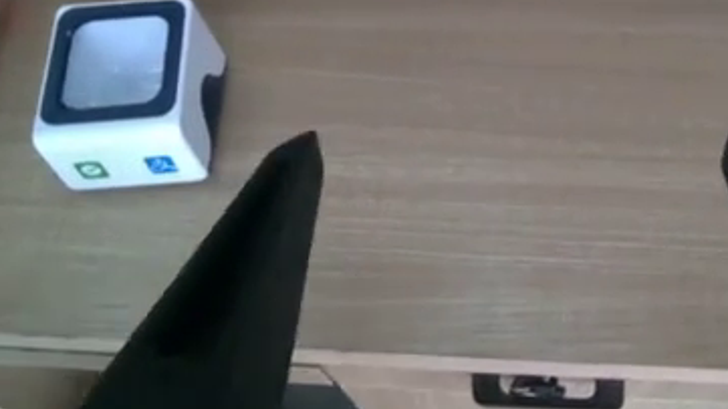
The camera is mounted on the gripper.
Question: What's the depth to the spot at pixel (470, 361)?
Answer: 39.9 centimetres

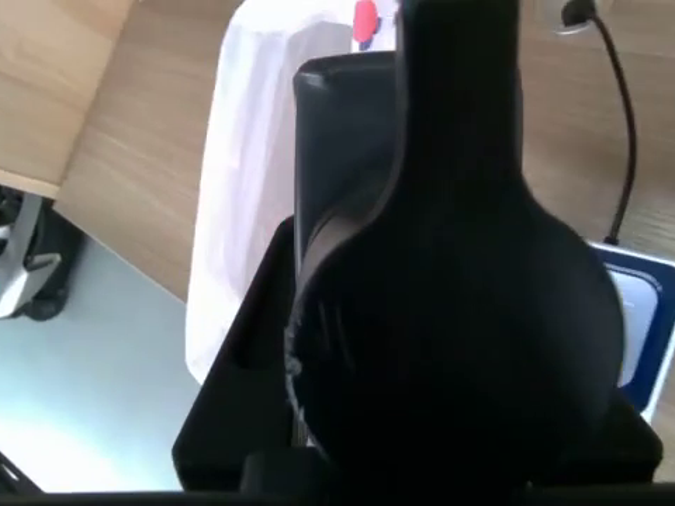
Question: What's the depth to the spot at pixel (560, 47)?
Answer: 37.0 centimetres

